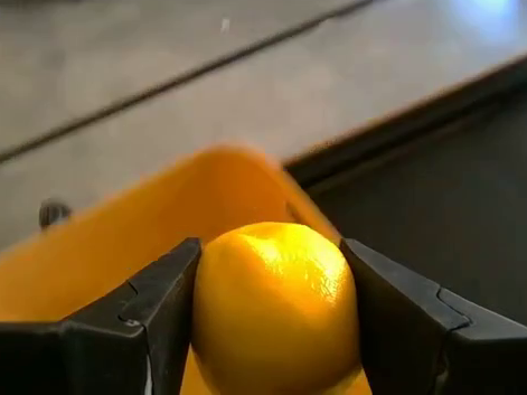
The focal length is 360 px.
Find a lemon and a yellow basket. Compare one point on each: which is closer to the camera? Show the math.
Lemon: pixel (274, 300), depth: about 8.2 cm
Yellow basket: pixel (96, 238), depth: about 20.8 cm
Depths: 8.2 < 20.8
Closer to the camera: lemon
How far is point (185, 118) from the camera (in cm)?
148.1
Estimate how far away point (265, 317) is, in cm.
8.1
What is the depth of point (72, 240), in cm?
20.0
